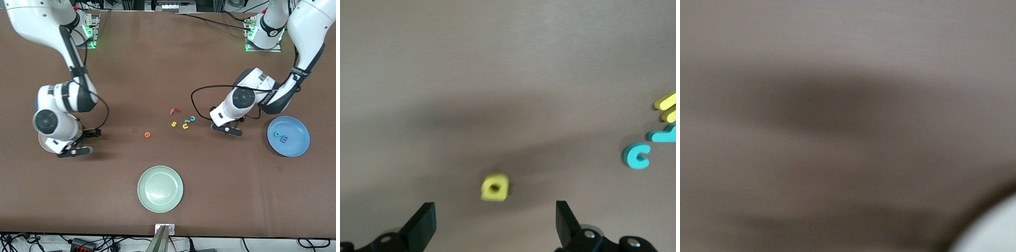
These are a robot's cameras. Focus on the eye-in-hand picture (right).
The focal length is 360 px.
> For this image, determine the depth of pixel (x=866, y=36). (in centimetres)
21.1 centimetres
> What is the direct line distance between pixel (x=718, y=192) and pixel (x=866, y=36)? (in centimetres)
13.5 centimetres
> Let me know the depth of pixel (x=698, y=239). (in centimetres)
23.5 centimetres
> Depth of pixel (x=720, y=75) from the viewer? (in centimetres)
21.7 centimetres
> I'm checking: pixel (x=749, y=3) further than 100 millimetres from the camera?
yes
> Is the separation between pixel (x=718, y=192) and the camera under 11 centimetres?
no
